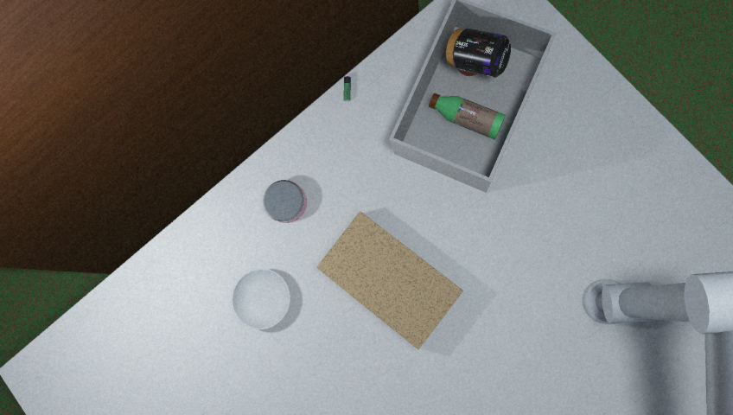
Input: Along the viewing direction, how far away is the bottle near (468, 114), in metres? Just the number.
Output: 1.18
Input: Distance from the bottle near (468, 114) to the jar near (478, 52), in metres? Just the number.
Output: 0.13
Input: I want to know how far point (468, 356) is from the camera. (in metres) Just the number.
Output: 1.17
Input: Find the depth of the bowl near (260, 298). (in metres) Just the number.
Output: 1.23
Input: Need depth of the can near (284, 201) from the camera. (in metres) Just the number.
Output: 1.22
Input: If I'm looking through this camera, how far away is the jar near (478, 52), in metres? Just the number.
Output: 1.10
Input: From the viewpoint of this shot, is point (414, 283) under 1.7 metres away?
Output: Yes
